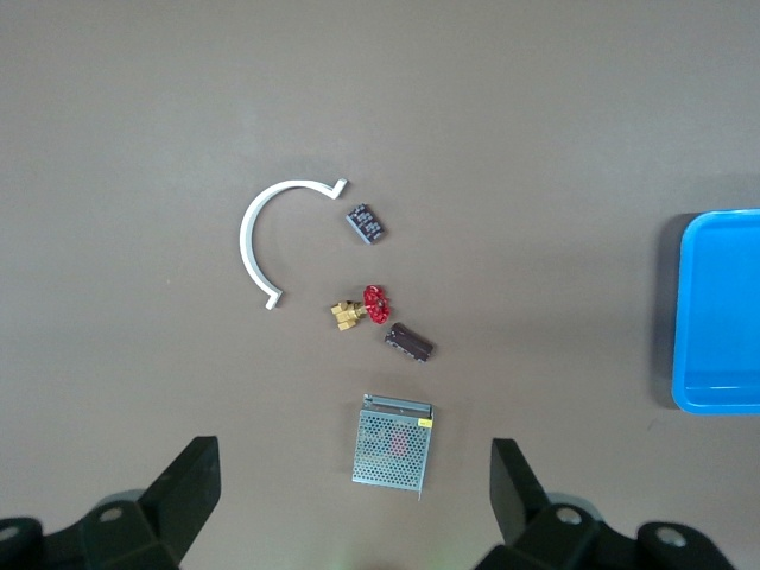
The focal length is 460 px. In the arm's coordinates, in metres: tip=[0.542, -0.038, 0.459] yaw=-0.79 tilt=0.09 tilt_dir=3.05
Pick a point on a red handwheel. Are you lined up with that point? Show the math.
Red handwheel: pixel (378, 308)
Where the gripper would land: (400, 285)
Offset right in the picture ~ -0.027 m
Offset up in the picture ~ -0.022 m
Picture right, in the arm's axes = (cos(yaw), sin(yaw)) = (cos(-0.79), sin(-0.79)) = (0.704, -0.710)
Picture up, in the arm's axes = (-sin(yaw), cos(yaw)) = (0.710, 0.704)
Move = offset right * picture right + offset up * picture up = -0.027 * (0.704, -0.710) + (-0.022) * (0.710, 0.704) = (-0.035, 0.004) m
Goal = tip + move = (0.542, -0.038) + (-0.035, 0.004) = (0.507, -0.034) m
Distance to move = sqrt((-0.035)**2 + 0.004**2) = 0.035 m
Lined up (within 0.02 m)? 0.035 >= 0.02, so no
